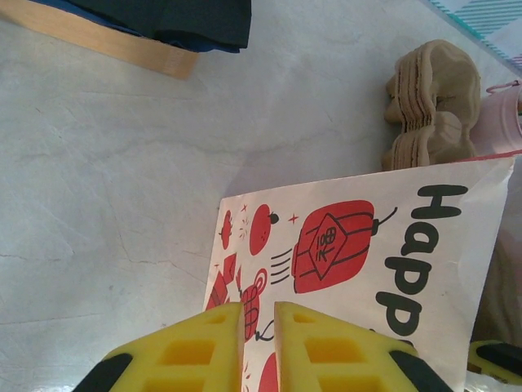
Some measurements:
vertical gripper-frame offset to the wooden tray @ [106, 37] (cm)? Digits only. Positive means up.
7.6

How much left-right adjustment before the fingers are lined up with the wooden tray @ [106, 37] (cm)? Digits only. Count right as positive.
-12.6

Estimate the left/right move needed to align the gripper with the dark cloth @ [179, 16]. In cm, please. Digits only. Use signs: + is right.
-6.5

Up or down in the image to point at the dark cloth @ [179, 16]?
up

Suppose you drive the end effector forward by 12 centimetres. Would you still come up short of the wooden tray @ [106, 37]?
yep

